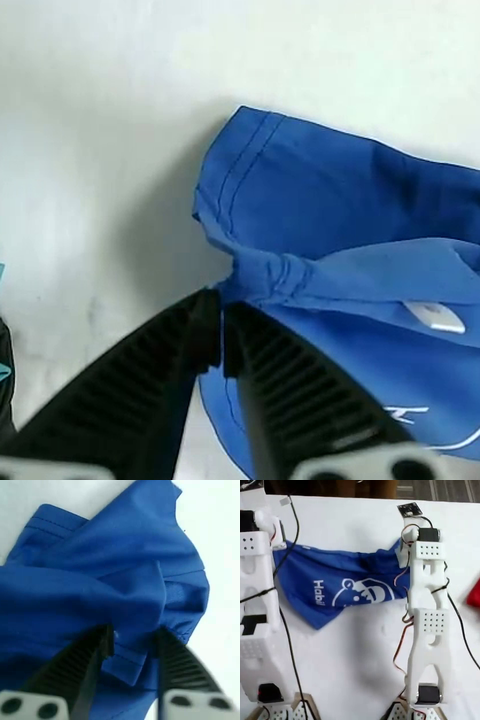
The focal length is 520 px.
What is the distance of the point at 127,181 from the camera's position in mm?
258

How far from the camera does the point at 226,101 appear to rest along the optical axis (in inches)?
10.20

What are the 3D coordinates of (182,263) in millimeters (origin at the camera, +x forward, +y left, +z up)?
(261, 29, -12)

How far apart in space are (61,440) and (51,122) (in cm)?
20.3

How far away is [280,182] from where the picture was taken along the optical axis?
9.80 inches

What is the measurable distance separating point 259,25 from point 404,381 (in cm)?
18.5

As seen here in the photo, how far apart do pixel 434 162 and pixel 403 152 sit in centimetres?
1.8

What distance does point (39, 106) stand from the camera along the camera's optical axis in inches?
10.01

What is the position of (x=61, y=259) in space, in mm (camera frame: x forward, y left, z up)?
(258, 88, -10)

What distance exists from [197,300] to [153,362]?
0.028 m

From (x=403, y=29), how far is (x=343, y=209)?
3.86 inches

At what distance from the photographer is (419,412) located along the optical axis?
0.240 m

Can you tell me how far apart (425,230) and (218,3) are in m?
0.151

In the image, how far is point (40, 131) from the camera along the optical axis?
25.5cm

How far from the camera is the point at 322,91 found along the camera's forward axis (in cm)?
26.1

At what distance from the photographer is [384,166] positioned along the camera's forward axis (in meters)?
0.252

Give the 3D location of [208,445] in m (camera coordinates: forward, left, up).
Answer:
(0.265, 0.016, -0.104)

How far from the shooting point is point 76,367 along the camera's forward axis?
0.261 meters
